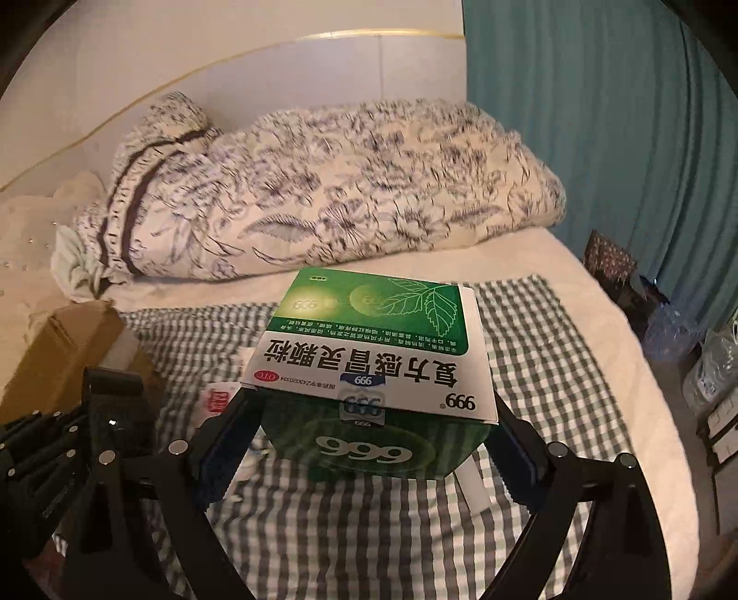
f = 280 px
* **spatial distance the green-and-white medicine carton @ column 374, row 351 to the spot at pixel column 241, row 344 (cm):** 33.0
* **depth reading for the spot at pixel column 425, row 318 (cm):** 11.6
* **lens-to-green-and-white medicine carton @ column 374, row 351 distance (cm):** 10.3
